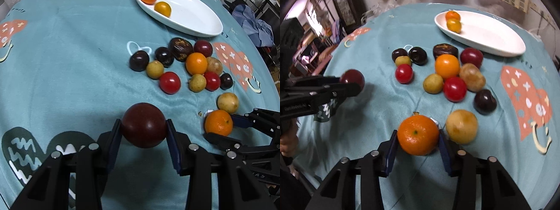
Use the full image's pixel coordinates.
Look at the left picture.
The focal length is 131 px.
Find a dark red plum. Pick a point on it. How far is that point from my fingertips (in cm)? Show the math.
Where the fingertips would meet: pixel (142, 123), depth ≈ 13.1 cm
Dark red plum: pixel (143, 124), depth ≈ 10.1 cm
Ahead = object depth - fingertip depth = 10.1 - 13.1 = -3.0 cm
Right of the fingertips ≈ 0.0 cm
Down from the fingertips ≈ -0.6 cm
Straight-line distance = sqrt(ahead^2 + right^2 + down^2) = sqrt((-3.0)^2 + 0.0^2 + (-0.6)^2) = 3.1 cm
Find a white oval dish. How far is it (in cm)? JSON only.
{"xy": [202, 24], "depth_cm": 30.4}
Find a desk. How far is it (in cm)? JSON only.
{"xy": [58, 49], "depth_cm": 17.2}
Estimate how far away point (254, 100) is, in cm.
22.6
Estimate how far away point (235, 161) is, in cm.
5.7
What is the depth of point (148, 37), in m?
0.23
